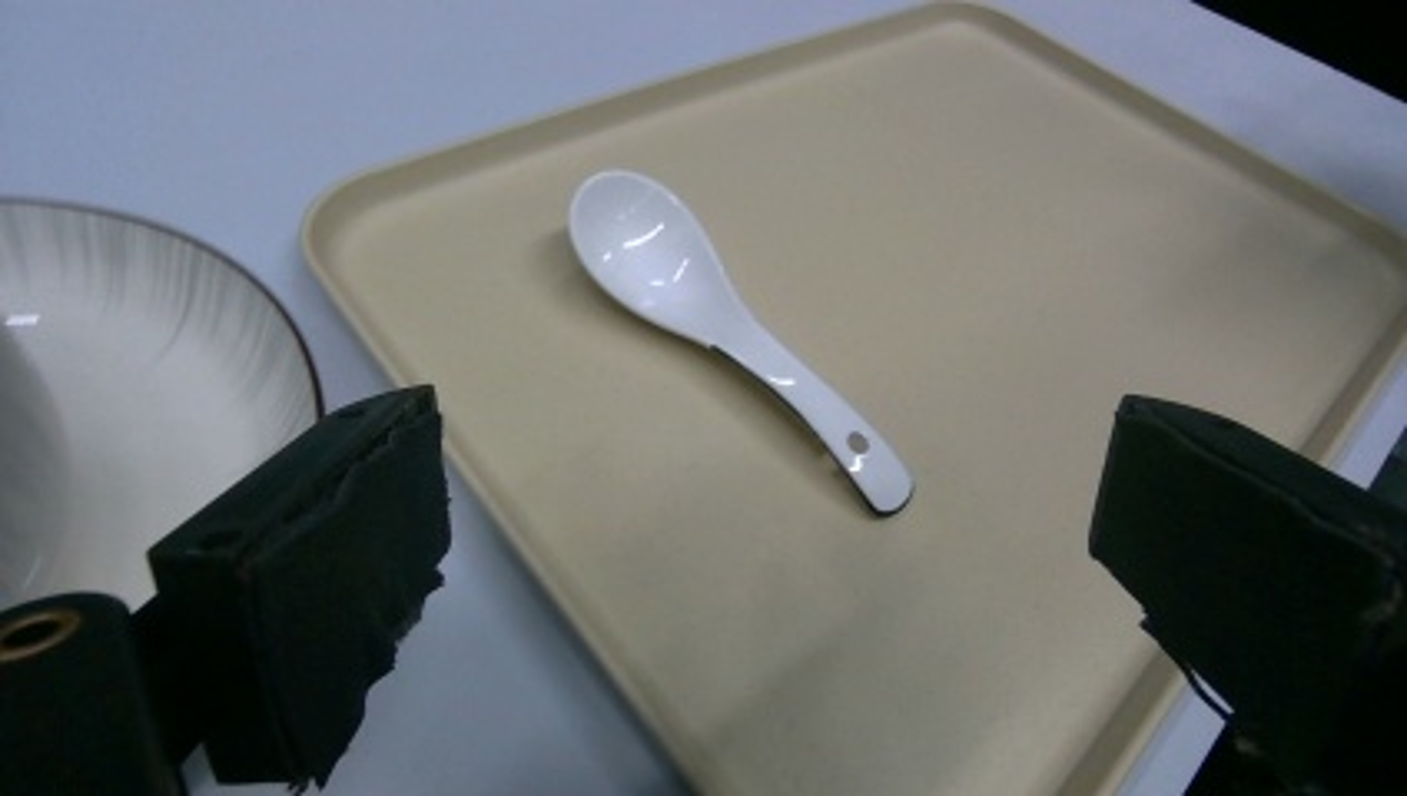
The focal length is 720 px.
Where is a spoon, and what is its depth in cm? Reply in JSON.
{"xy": [731, 333], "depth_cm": 21.8}
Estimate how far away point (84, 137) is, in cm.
24.6
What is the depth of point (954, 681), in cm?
17.2
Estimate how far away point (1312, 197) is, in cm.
32.6
